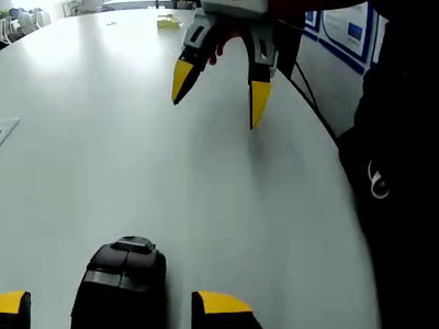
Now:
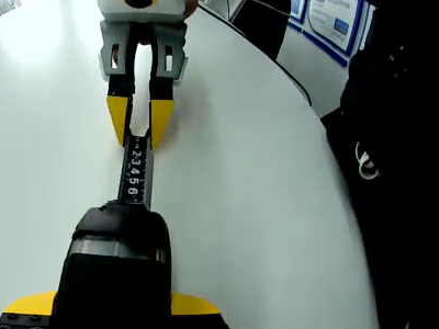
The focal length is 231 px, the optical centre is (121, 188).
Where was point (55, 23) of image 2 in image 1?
[78, 44]
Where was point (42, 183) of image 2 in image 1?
[65, 210]
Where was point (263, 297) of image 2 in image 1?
[262, 320]
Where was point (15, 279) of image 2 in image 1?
[39, 293]
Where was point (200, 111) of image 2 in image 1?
[215, 138]
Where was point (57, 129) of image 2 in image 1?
[80, 158]
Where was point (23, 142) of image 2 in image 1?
[49, 169]
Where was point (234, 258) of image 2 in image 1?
[236, 282]
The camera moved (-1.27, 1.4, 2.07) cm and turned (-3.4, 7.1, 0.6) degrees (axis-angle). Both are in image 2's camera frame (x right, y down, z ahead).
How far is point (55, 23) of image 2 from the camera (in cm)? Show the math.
Same point in image 1: (78, 44)
Lens distortion: too large to triangulate
Depth by eye ≈ 59.1 cm
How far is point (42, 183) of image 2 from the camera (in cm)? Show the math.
Same point in image 1: (65, 210)
Lens distortion: small
Without the rotation = (65, 210) rotated by (3.4, -7.1, -0.6) degrees = (34, 198)
Disparity in y = 198 - 183 = 15 px
Pixels from centre = 198 - 188 = 10 px
Depth = (focal length * move down - pixels from centre * move ahead) / disparity = (231 * 1.4 - 10 * 2.07) / 15 = (323.4 - 20.7) / 15 = 302.7 / 15 = 20.2 cm
